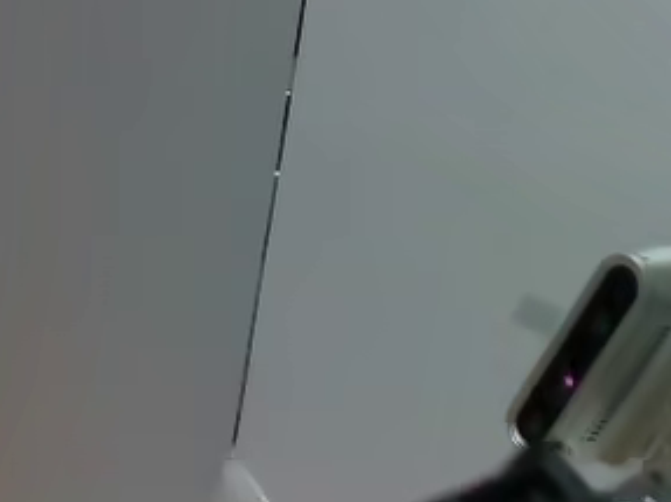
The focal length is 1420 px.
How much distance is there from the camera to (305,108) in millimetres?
986

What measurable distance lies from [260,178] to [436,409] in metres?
0.20

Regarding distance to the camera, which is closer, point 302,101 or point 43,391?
point 43,391

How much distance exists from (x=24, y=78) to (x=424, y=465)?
1.217 ft

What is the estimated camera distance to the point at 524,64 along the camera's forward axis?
0.93 meters

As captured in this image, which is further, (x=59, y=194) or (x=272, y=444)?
(x=272, y=444)

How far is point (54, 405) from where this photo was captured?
2.611ft

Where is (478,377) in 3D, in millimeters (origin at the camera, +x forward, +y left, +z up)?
(925, -93, -82)

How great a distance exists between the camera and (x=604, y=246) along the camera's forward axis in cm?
90.4

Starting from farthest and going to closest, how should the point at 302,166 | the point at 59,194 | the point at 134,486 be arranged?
the point at 302,166, the point at 134,486, the point at 59,194

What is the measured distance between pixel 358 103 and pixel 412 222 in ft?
0.30

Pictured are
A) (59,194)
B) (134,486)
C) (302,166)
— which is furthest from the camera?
(302,166)

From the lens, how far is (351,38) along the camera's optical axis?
0.98 meters

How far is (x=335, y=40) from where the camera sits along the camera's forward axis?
3.225 feet

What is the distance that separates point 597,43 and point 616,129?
59mm

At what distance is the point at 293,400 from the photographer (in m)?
0.97

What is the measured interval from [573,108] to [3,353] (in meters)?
0.40

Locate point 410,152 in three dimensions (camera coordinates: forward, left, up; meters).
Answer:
(0.956, -0.050, 0.066)

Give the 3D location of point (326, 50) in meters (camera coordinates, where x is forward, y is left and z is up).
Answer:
(0.984, 0.007, 0.140)

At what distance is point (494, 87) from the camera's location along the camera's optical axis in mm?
939

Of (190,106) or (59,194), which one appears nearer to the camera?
(59,194)

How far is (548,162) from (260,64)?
0.666 ft

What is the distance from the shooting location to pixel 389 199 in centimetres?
95.8
